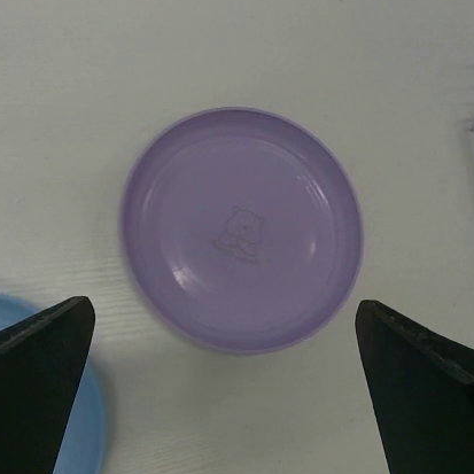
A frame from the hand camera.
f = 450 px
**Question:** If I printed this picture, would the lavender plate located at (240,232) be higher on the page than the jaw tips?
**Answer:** yes

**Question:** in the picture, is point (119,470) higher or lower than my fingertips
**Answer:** lower

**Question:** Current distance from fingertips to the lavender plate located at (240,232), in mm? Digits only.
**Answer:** 227

